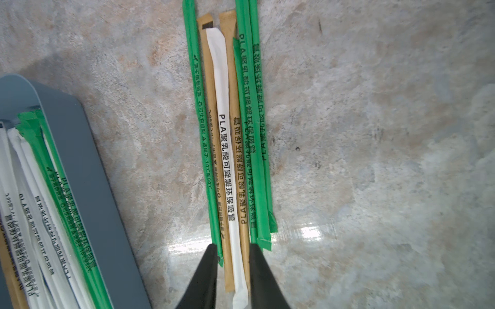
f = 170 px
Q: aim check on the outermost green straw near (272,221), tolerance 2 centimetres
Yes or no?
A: No.
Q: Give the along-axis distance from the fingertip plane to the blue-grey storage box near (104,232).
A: 4.7 centimetres.
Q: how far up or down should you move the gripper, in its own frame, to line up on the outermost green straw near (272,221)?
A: Down 3.3 centimetres.
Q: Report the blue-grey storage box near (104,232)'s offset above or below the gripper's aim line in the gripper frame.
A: Down 4.1 centimetres.
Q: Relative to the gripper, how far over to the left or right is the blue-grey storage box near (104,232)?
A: Left 12.4 centimetres.
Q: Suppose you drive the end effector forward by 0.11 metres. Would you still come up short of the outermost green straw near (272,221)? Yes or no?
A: No.
